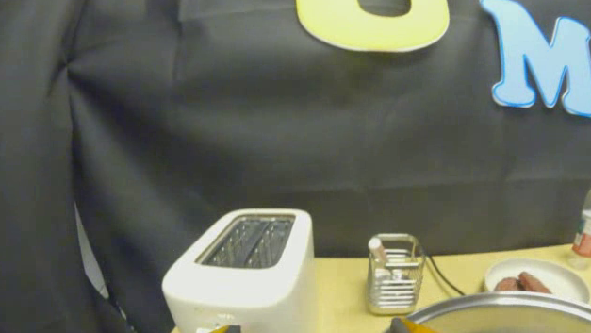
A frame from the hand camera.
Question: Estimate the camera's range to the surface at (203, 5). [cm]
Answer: That's 51.2 centimetres.

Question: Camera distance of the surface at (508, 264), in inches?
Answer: 17.8 inches or so.

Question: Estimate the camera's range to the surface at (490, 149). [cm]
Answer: Close to 52.8 centimetres.

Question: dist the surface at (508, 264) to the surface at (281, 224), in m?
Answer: The distance is about 0.458 metres.

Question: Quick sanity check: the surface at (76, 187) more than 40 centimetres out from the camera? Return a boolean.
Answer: true

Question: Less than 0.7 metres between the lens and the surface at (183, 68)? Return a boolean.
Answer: true

